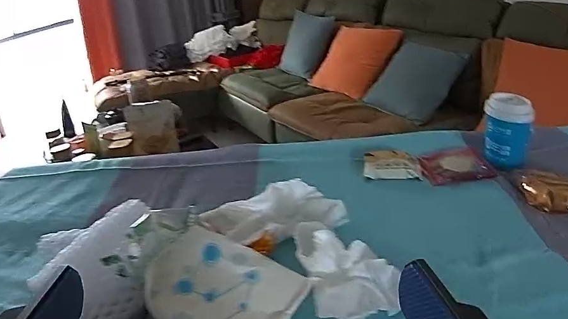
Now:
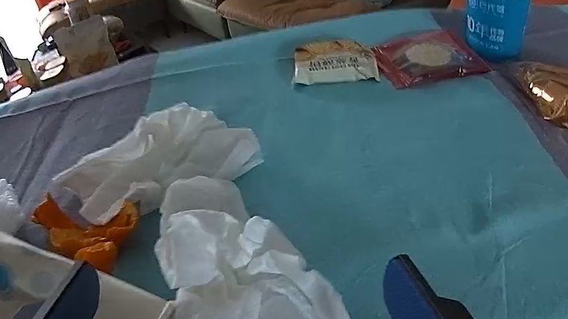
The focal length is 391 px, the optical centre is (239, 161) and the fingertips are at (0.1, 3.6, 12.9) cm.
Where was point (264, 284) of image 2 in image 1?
[357, 280]
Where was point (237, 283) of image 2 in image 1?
[344, 277]
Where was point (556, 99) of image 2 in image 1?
[539, 192]
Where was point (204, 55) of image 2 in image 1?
[296, 150]
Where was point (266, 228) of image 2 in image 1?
[362, 248]
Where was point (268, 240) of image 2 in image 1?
[363, 254]
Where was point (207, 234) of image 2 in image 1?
[331, 246]
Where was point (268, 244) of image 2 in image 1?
[363, 257]
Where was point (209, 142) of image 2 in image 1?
[314, 205]
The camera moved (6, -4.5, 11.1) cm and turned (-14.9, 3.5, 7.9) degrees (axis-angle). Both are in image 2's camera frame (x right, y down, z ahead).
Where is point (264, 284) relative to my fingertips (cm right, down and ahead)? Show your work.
In image 1: (357, 280)
Lens distortion: small
With the camera's turn undone = (357, 280) rotated by (14.9, -3.5, -7.9) degrees = (335, 159)
Disparity in y = 159 - 284 = -125 px
Pixels from centre = 159 - 161 = -2 px
Depth = (focal length * move down - pixels from centre * move ahead) / disparity = (391 * (-4.5) - (-2) * 11.1) / (-125) = (-1759.5 - (-22.2)) / (-125) = -1737.3 / (-125) = 13.9 cm
Right of the camera = (x - centre x) * depth / focal length = (264 - 239) * 13.9 / 391 = 0.9 cm
Down from the camera = (y - centre y) * depth / focal length = (284 - 161) * 13.9 / 391 = 4.4 cm
Offset = (right, down, depth) - fingertips = (0.9, 4.4, 13.9) - (0.1, 3.6, 12.9) = (0.8, 0.8, 1.0) cm
Would the fingertips close on that exact spot? maybe
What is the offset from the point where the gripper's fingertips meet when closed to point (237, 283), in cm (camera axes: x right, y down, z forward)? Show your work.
In image 1: (344, 277)
Lens distortion: small
With the camera's turn undone = (344, 277) rotated by (14.9, -3.5, -7.9) degrees = (323, 159)
Disparity in y = 159 - 283 = -124 px
Pixels from centre = 159 - 161 = -2 px
Depth = (focal length * move down - pixels from centre * move ahead) / disparity = (391 * (-4.5) - (-2) * 11.1) / (-124) = (-1759.5 - (-22.2)) / (-124) = -1737.3 / (-124) = 14.0 cm
Right of the camera = (x - centre x) * depth / focal length = (237 - 239) * 14.0 / 391 = -0.1 cm
Down from the camera = (y - centre y) * depth / focal length = (283 - 161) * 14.0 / 391 = 4.4 cm
Offset = (right, down, depth) - fingertips = (-0.1, 4.4, 14.0) - (0.1, 3.6, 12.9) = (-0.2, 0.8, 1.1) cm
Would the fingertips close on that exact spot? maybe
